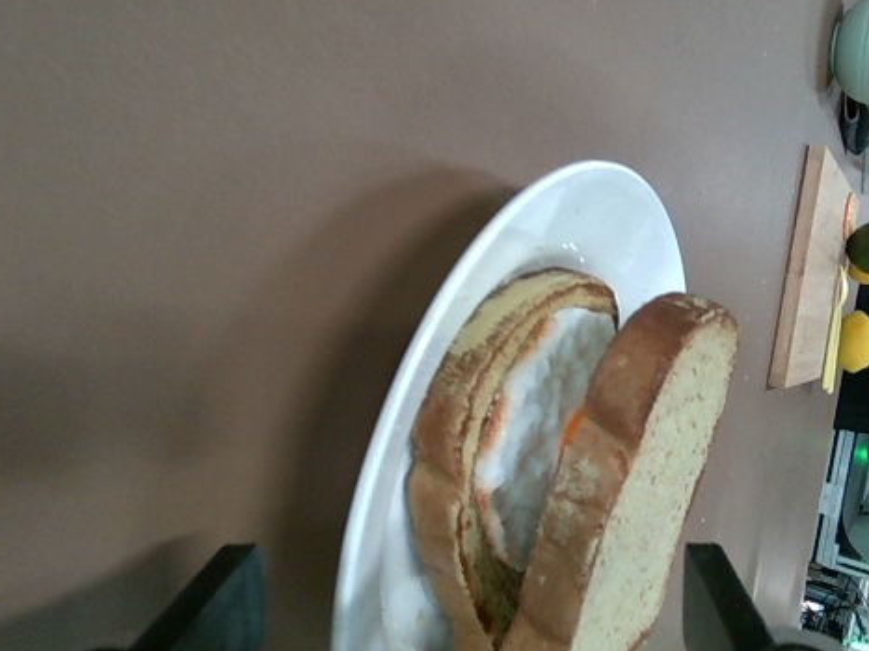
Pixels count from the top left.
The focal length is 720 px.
the bread at column 479, row 586 above/below tool axis (wrist cam) = 1.1 in down
end effector advance needed to reach the bread at column 479, row 586 = 1.6 in
